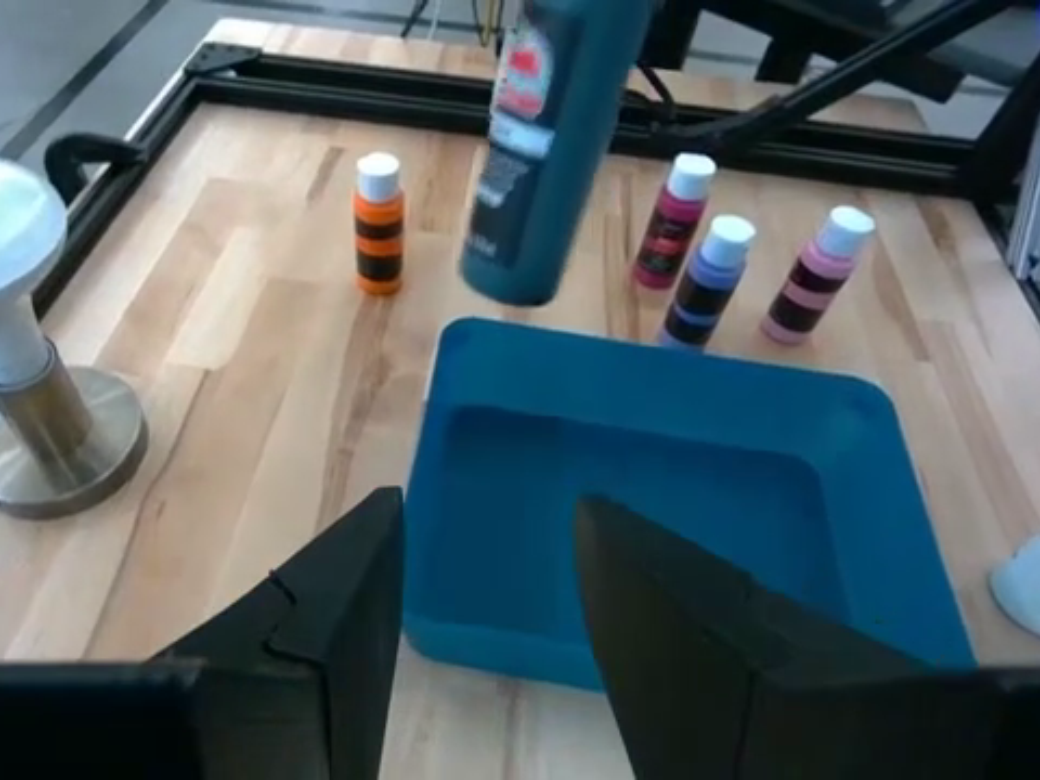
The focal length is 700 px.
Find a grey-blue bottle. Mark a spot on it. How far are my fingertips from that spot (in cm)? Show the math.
Where the fingertips would meet: pixel (491, 519), depth ≈ 11.0 cm
Grey-blue bottle: pixel (549, 139), depth ≈ 27.8 cm
Ahead = object depth - fingertip depth = 27.8 - 11.0 = 16.8 cm
Right of the fingertips ≈ 3.9 cm
Down from the fingertips ≈ -12.1 cm
Distance = √(ahead² + right² + down²) = √(16.8² + 3.9² + (-12.1)²) = 21.1 cm
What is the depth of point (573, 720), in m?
0.34
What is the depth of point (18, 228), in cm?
29.2
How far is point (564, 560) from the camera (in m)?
0.39
